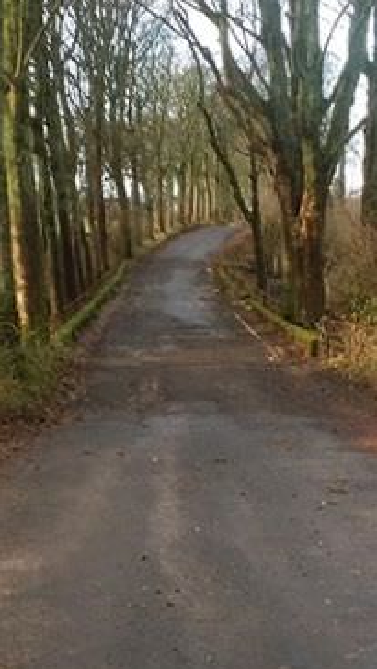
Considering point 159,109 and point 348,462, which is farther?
point 159,109

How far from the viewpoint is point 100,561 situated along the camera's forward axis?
722 cm

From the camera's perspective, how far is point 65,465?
10856 millimetres

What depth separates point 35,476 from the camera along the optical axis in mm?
10267

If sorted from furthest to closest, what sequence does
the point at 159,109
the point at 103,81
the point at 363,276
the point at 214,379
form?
the point at 159,109 → the point at 103,81 → the point at 363,276 → the point at 214,379

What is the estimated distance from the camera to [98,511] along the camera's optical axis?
873cm

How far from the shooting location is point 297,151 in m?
22.9

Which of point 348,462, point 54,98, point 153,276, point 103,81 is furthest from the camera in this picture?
point 153,276

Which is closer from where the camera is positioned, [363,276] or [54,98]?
[363,276]

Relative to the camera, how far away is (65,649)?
5580 millimetres

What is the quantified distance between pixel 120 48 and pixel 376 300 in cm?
2016

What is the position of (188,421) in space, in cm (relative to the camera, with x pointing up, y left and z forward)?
(-113, -1, 1375)

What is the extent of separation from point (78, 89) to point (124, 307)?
739 centimetres

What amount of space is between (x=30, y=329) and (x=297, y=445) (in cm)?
701

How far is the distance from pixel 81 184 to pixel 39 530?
33717 millimetres

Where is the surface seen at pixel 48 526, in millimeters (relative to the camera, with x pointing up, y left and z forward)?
(-1484, 1072, 8266)

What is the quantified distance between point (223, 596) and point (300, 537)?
4.84 ft

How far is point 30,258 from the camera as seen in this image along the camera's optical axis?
1918 centimetres

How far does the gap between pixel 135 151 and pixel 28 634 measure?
133ft

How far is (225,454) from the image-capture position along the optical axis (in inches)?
444

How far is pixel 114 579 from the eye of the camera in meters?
6.78

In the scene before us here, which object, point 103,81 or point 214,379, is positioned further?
point 103,81

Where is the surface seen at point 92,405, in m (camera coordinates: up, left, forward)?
(-1.03, 1.37, 15.51)
